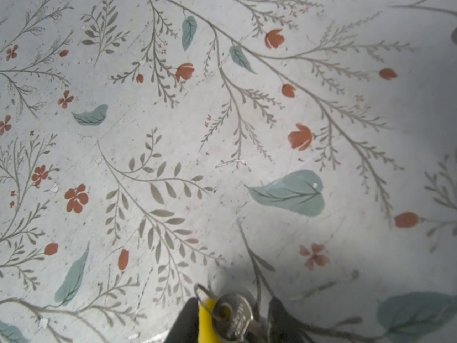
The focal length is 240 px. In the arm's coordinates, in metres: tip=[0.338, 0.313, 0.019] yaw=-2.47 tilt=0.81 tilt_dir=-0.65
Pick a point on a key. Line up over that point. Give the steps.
Key: at (234, 322)
Going straight down, the gripper lands at: (234, 308)
Error right in the image ~ -0.001 m
Error up in the image ~ -0.004 m
Image right, in the arm's axes = (cos(yaw), sin(yaw)) = (cos(-2.47), sin(-2.47)) = (-0.783, -0.622)
Image up, in the arm's axes = (-sin(yaw), cos(yaw)) = (0.622, -0.783)
Move = error right * image right + error up * image up = -0.001 * (-0.783, -0.622) + (-0.004) * (0.622, -0.783) = (-0.002, 0.004) m
Goal = tip + move = (0.338, 0.313) + (-0.002, 0.004) = (0.336, 0.317) m
Length of the move = sqrt((-0.002)**2 + 0.004**2) = 0.004 m
Already lined up (within 0.02 m)? 0.004 < 0.02, so yes
